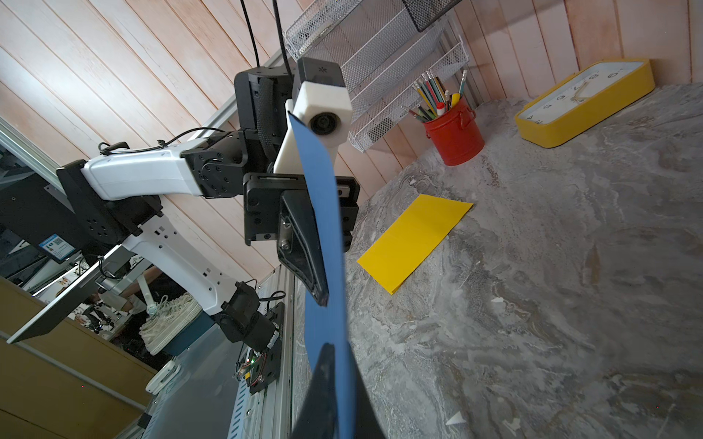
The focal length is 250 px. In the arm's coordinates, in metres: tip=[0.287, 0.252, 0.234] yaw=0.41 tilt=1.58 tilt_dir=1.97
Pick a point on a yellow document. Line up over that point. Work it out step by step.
Yellow document: pixel (418, 231)
Going straight down, the gripper lands: below the image
Gap right in the image ≈ 0.033 m
Gap up in the image ≈ 0.361 m
Image right, in the arm's axes = (cos(yaw), sin(yaw)) = (cos(0.41), sin(0.41)) = (0.917, 0.399)
Image up, in the arm's axes = (-sin(yaw), cos(yaw)) = (-0.399, 0.917)
Move = gap right × image right + gap up × image up = 0.033 × (0.917, 0.399) + 0.361 × (-0.399, 0.917) = (-0.114, 0.344) m
Goal = tip + move = (0.287, 0.252) + (-0.114, 0.344) = (0.173, 0.596) m
Length of the move = √((-0.114)² + 0.344²) = 0.362 m
Lined up before the move (within 0.02 m)? 0.362 ≥ 0.02, so no
